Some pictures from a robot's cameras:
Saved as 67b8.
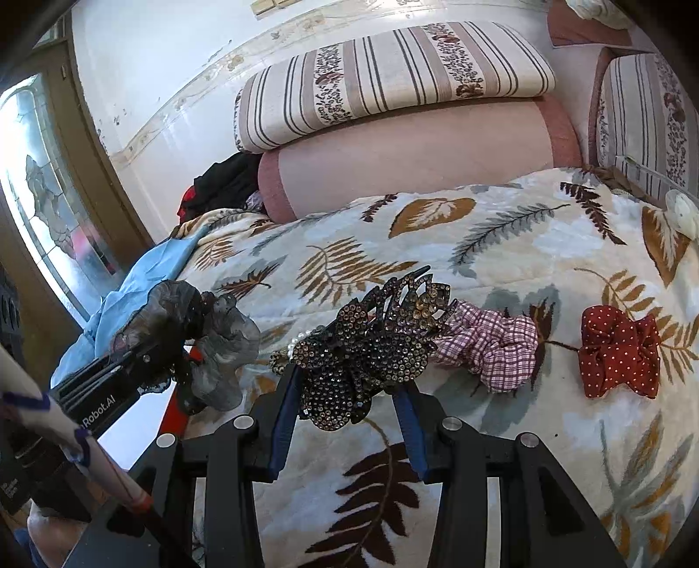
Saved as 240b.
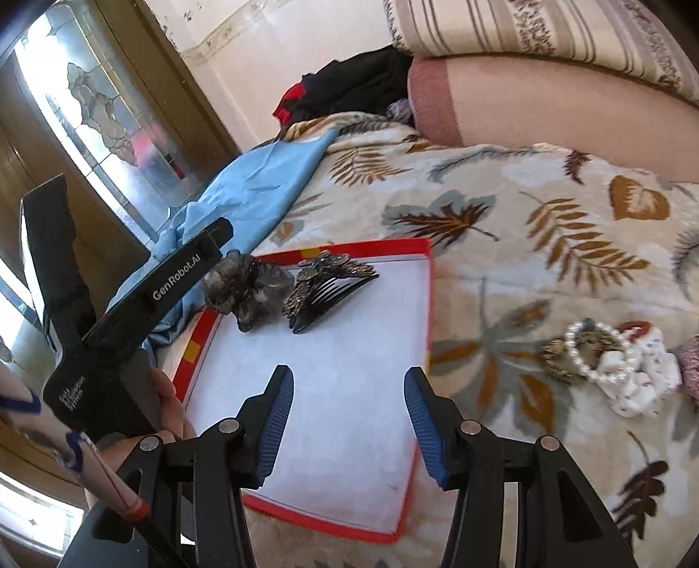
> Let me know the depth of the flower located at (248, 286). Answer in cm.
29 centimetres from the camera.
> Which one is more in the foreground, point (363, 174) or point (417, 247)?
Point (417, 247), it seems.
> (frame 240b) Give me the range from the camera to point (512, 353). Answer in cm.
20 centimetres.
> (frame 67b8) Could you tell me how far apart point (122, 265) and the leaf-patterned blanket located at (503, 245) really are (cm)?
Roughly 143 centimetres in a straight line.
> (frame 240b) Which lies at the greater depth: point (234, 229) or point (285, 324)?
Farther: point (234, 229)
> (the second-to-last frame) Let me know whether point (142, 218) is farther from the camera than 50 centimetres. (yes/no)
yes
